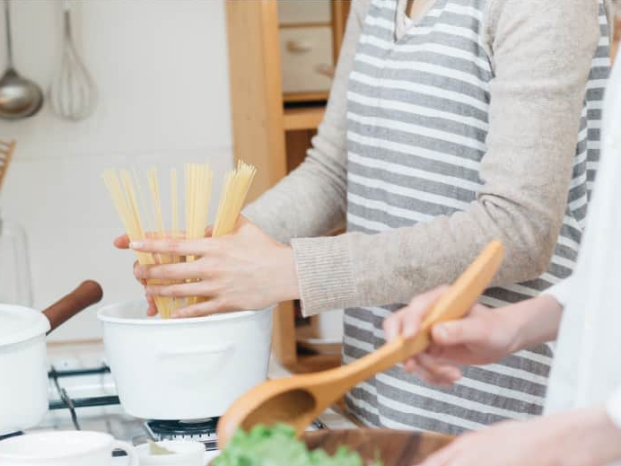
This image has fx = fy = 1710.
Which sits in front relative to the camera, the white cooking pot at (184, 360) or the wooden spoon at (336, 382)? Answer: The wooden spoon.
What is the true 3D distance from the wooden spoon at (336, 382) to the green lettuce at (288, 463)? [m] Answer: 0.13 m.
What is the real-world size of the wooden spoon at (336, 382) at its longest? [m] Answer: 0.32 m.
